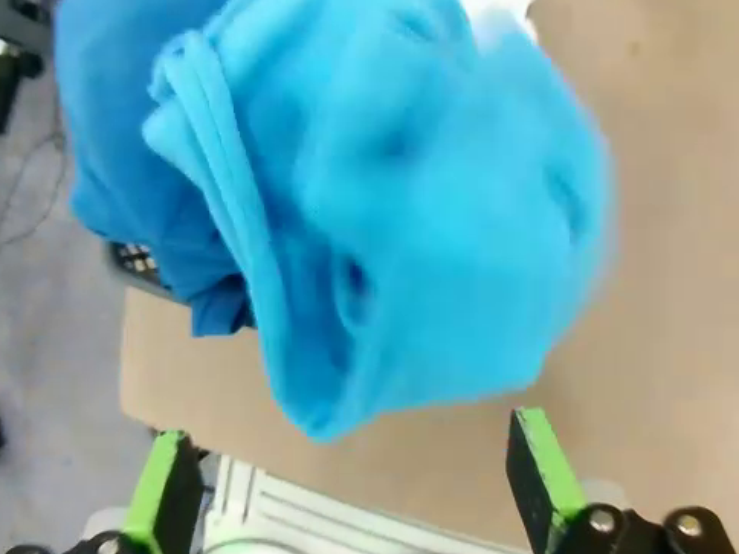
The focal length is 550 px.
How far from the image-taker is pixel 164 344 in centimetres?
47.3

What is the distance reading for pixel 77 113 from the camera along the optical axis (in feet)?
0.732

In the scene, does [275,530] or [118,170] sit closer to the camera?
[118,170]

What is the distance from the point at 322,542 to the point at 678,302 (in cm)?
48.2

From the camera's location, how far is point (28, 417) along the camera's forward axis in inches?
65.77

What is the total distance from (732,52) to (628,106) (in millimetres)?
103

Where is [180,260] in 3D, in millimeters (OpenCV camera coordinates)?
(-97, -9, 273)

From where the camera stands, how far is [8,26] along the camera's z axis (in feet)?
3.948

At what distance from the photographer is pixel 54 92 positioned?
1.516 m

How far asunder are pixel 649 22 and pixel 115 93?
36.5 cm

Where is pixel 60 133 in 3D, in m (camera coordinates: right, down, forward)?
(-0.971, -0.454, 1.519)

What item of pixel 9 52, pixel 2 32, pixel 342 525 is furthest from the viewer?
pixel 9 52

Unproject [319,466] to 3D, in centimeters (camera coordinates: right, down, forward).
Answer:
(-4.2, 15.9, 44.8)

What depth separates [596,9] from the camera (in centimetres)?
35.9

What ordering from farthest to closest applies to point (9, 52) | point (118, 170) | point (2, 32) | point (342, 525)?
point (9, 52) → point (2, 32) → point (342, 525) → point (118, 170)

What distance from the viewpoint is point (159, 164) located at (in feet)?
0.785

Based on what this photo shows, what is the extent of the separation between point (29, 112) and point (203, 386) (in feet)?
5.254

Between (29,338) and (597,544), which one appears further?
(29,338)

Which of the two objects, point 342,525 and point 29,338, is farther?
point 29,338

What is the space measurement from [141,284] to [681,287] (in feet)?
1.239

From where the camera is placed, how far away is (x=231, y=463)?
633 millimetres

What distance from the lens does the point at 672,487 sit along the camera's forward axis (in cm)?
38.0

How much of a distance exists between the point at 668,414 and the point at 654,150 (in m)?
0.201
